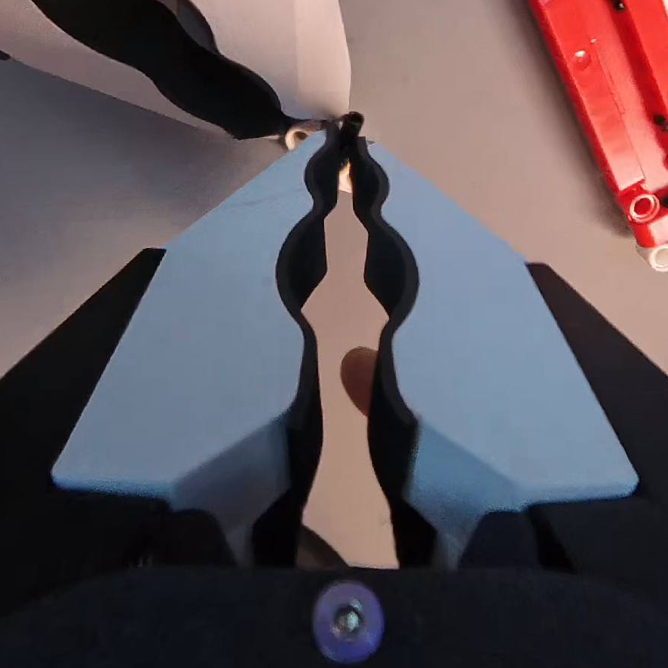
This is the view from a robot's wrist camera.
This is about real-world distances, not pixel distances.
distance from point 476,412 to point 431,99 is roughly 3.9 inches
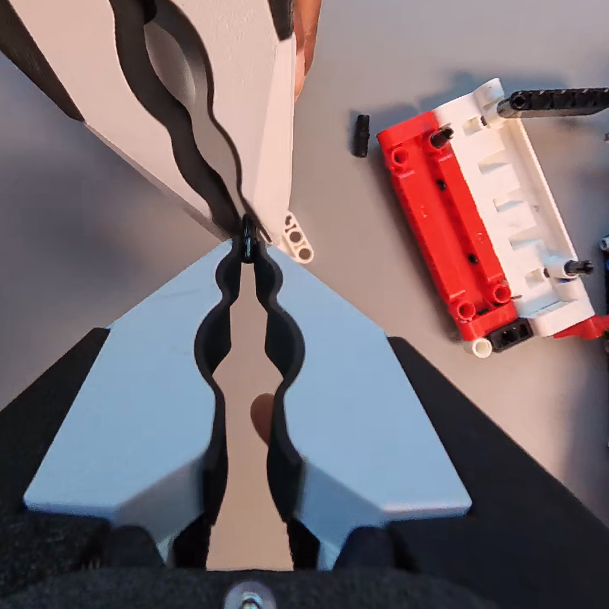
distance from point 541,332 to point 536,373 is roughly 1.0 inches
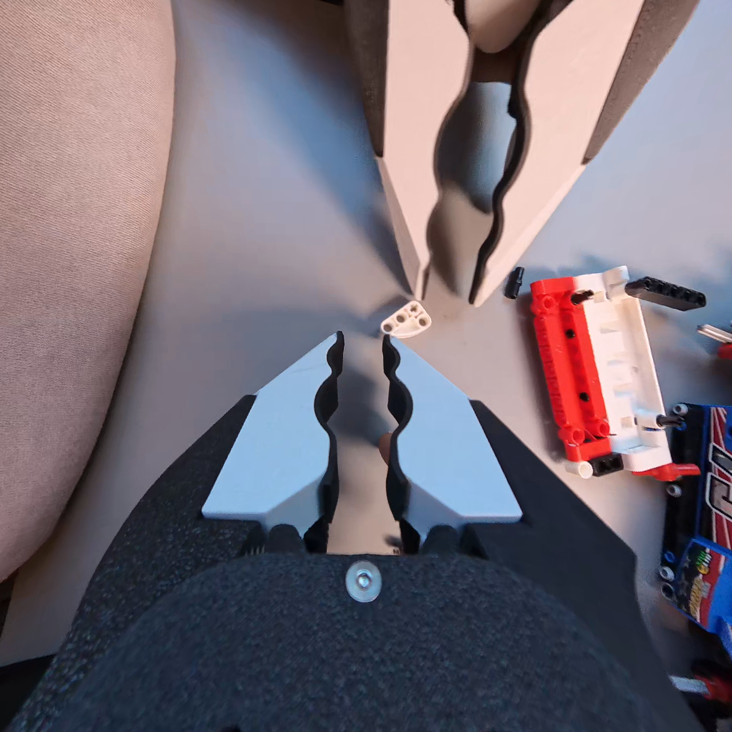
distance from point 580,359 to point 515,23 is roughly 5.3 inches
